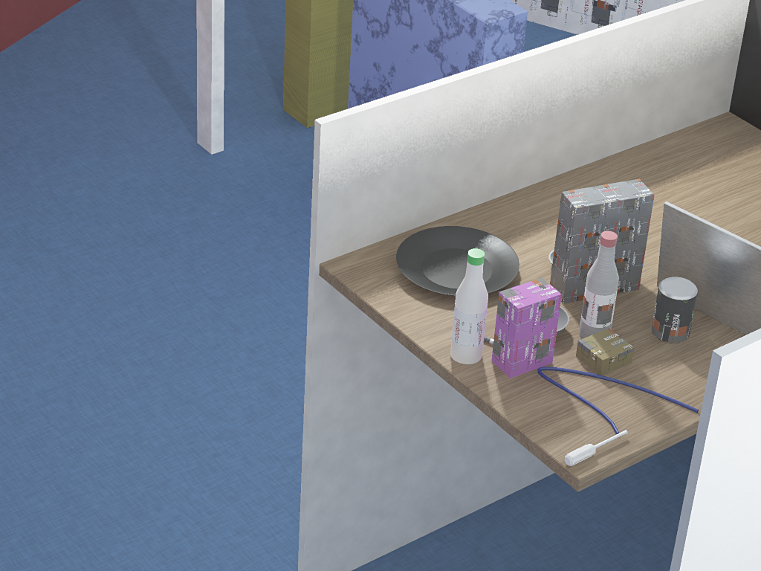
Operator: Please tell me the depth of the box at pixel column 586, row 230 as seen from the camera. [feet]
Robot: 11.7 ft
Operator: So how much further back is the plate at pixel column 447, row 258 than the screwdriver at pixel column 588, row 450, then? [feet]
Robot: 1.6 ft
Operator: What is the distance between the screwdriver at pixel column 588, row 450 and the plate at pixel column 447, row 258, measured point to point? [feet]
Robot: 2.1 ft
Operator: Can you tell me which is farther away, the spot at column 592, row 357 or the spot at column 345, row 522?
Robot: the spot at column 345, row 522
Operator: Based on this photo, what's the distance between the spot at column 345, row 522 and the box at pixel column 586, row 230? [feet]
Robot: 3.4 ft
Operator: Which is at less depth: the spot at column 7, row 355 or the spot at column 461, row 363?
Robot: the spot at column 461, row 363
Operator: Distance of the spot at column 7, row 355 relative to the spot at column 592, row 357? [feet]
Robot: 6.6 ft
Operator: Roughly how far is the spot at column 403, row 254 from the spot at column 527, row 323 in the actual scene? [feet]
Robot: 1.4 ft
